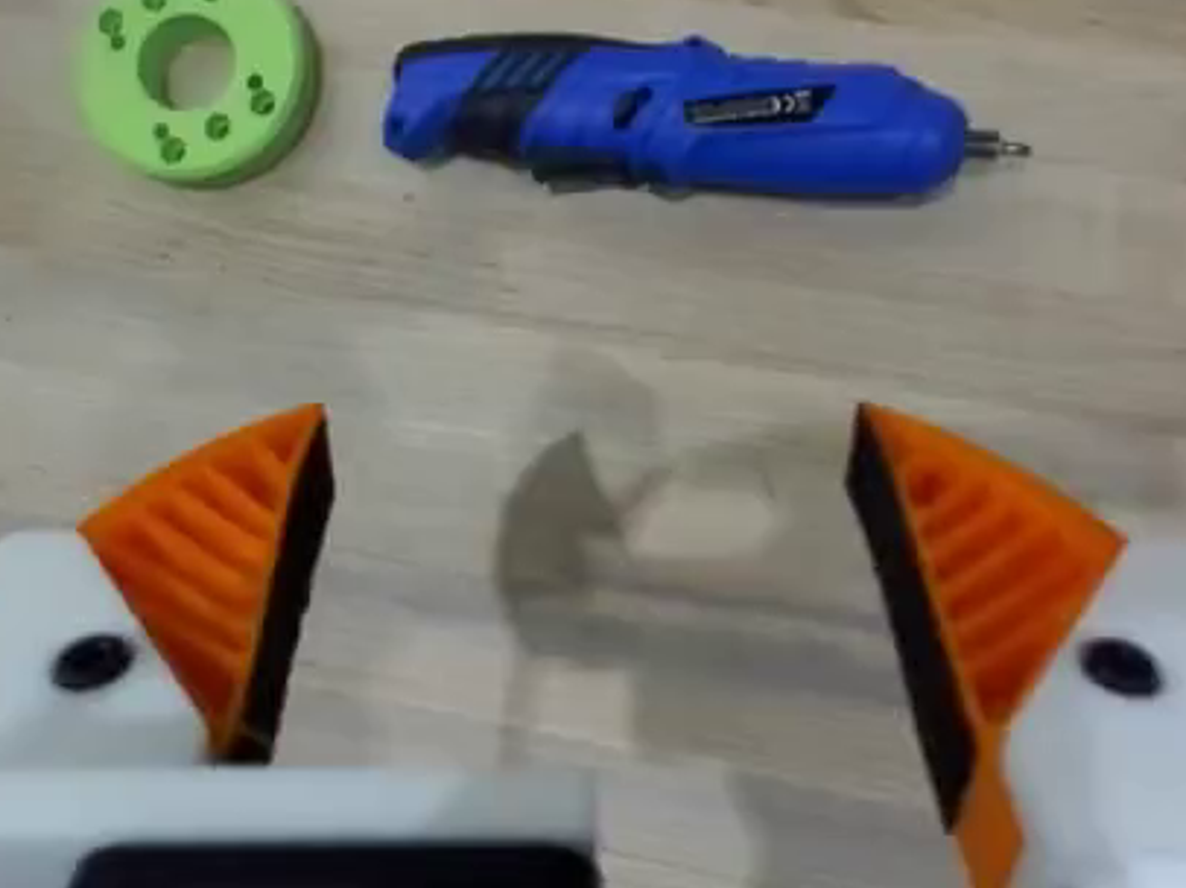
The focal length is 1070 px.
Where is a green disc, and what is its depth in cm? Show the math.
Pixel: (205, 144)
Edges: (80, 73), (316, 73)
Apparent size = 316 - 80 = 236 px
True size ≈ 9.1 cm
Distance = focal length × true size / apparent size = 1070 × 9.1 / 236 = 41.3 cm
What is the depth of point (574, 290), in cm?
40.3
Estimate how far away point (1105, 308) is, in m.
0.386
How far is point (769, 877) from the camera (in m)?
0.379
